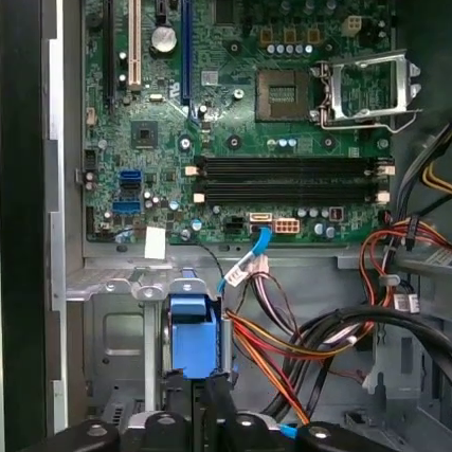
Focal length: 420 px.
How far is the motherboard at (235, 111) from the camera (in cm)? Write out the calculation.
Actual size ≈ 22.4 cm
Endpoints: (86, 111), (374, 111)
Apparent size = 374 - 86 = 288 px
Depth = focal length · actual size / apparent size = 420 · 22.4 / 288 = 32.7 cm
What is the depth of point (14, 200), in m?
0.183
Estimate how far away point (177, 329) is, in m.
0.200
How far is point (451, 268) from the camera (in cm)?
25.6
